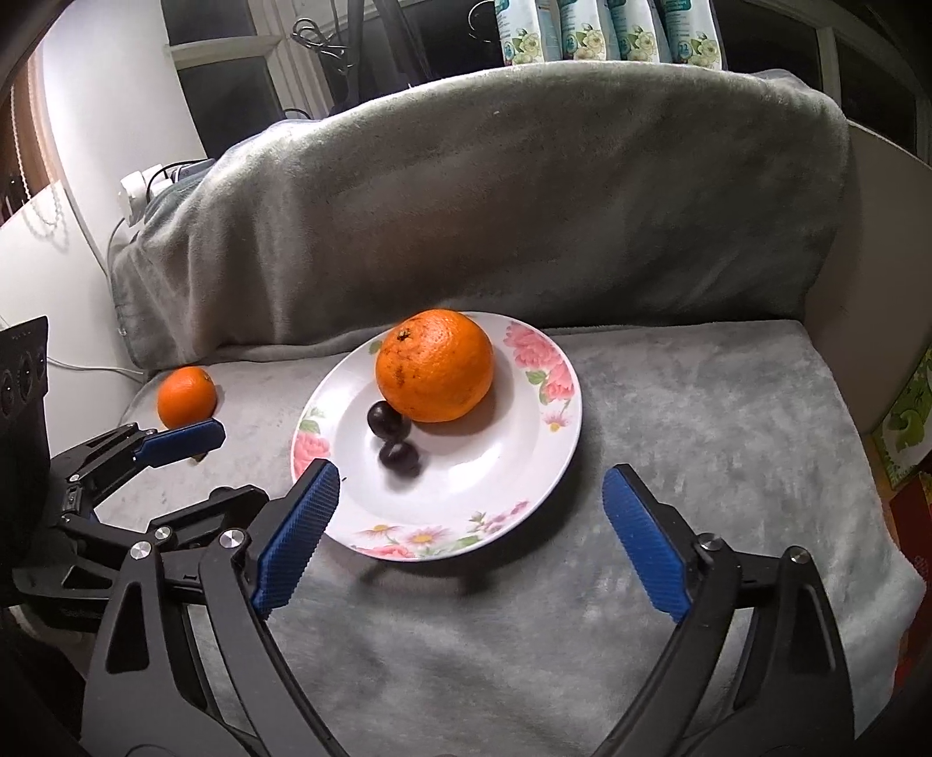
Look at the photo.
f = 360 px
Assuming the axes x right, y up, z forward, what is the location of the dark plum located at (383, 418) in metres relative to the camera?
(-0.053, -0.032, 0.220)
